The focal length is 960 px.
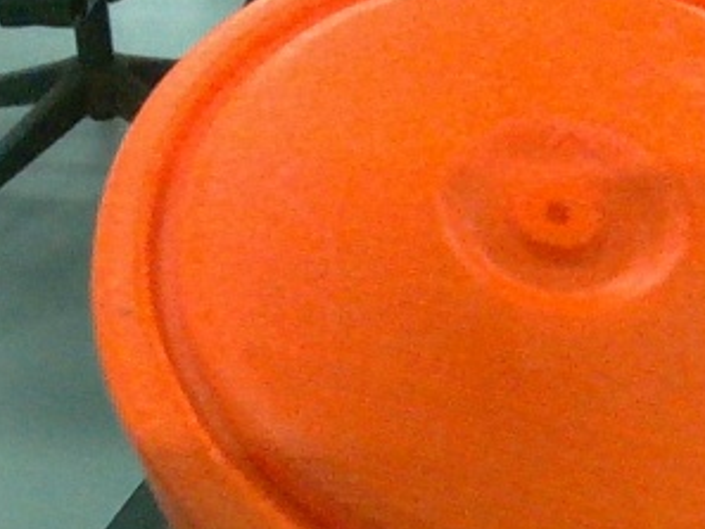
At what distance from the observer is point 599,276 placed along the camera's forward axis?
0.206 ft

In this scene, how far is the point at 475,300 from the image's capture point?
6.3cm

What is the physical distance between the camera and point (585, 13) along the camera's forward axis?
6.4 cm

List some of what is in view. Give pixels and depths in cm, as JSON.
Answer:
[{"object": "orange-lidded jar", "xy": [566, 335], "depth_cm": 6.3}]

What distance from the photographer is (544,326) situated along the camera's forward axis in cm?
6.3

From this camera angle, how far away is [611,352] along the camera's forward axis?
0.063 meters

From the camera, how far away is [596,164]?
6.3 cm

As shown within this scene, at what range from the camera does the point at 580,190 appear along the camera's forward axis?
6.3cm

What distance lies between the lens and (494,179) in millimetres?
63

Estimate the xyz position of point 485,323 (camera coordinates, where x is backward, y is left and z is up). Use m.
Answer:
(-0.063, -0.009, -0.004)

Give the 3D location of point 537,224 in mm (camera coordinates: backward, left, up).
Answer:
(-63, -12, 3)

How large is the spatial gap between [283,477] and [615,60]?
36mm
